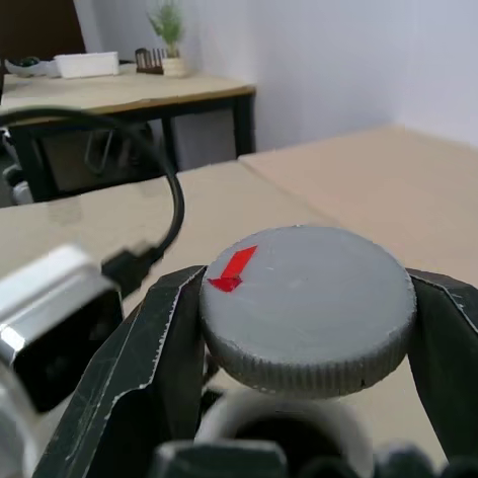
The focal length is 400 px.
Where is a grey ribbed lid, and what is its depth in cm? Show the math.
Position in the image: (314, 324)
Edge pixels: (201, 311), (414, 311)
Apparent span = 414 - 201 = 213 px
Physical span ≈ 4.5 cm
Distance from the camera = focal length · physical span / apparent span = 400 · 4.5 / 213 = 8.5 cm
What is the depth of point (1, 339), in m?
0.117
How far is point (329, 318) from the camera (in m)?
0.081
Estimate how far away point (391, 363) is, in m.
0.078
